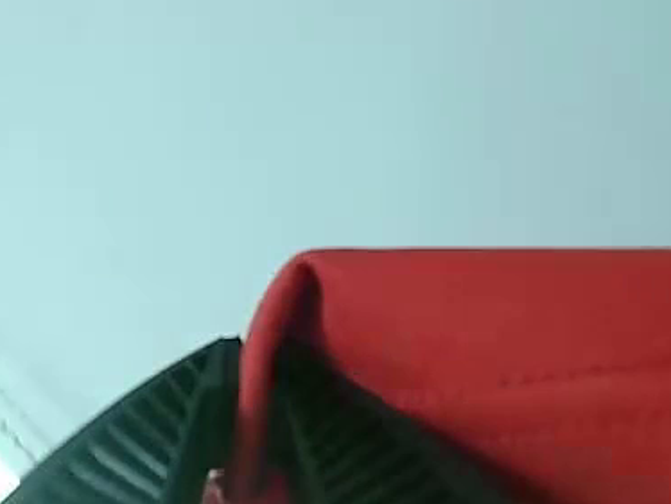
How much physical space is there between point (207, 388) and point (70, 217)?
1.609ft

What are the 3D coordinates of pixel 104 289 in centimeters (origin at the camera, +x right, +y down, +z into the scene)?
(-16.7, 2.7, 58.2)

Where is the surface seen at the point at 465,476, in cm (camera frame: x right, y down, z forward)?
(1.5, 2.6, 10.0)

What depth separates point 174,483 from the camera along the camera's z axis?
0.324 feet

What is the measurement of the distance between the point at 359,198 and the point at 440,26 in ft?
0.379

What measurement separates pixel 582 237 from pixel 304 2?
8.56 inches

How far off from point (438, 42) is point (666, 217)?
16.2 centimetres

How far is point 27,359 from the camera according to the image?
61.9 cm

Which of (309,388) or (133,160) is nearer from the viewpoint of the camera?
(309,388)

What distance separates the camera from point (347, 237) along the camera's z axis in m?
0.525

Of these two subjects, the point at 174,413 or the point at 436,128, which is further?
the point at 436,128

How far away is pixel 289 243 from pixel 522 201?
14.9cm

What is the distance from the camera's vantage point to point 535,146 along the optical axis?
0.483 metres

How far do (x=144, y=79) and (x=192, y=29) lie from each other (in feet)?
0.160

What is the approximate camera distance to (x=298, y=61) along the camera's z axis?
1.660 ft

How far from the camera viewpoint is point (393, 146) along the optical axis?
1.655 feet

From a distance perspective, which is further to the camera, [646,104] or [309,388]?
[646,104]

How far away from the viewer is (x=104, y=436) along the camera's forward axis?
0.105 meters

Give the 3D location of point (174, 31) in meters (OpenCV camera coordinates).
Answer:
(-0.105, -0.144, 0.520)

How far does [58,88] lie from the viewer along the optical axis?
55.1cm

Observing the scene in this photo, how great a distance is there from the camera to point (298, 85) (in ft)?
1.673
